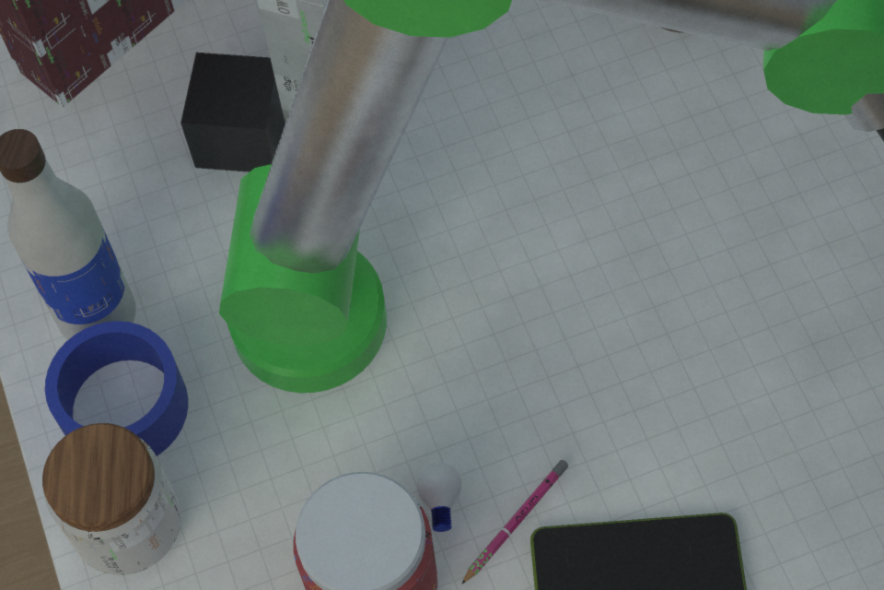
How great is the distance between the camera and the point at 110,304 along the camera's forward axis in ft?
4.102

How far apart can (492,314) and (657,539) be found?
0.211 m

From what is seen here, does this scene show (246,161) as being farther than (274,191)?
Yes

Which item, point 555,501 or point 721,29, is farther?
point 555,501

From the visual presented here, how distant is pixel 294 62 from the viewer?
4.090 feet

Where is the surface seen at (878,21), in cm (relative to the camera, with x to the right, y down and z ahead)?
(24.7, -15.4, 98.1)

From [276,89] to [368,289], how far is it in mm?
180

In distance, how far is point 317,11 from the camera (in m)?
1.178

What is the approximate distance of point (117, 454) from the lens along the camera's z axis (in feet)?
3.746

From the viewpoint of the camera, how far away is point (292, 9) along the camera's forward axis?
3.894ft

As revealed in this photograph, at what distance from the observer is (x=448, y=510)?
1200mm

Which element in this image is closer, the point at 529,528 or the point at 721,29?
the point at 721,29

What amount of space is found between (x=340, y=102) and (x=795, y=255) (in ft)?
1.547

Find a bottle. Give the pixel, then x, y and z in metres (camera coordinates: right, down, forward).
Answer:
[61,241], at (-0.254, -0.036, 1.159)

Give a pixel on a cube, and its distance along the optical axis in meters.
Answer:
[232,112], 1.302 meters

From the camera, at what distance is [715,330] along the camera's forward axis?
1.274 metres

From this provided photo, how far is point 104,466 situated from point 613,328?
38.5 cm

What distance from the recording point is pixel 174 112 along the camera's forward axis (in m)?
1.383

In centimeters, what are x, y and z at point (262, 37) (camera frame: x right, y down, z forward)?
(-14.6, -21.0, 141.2)
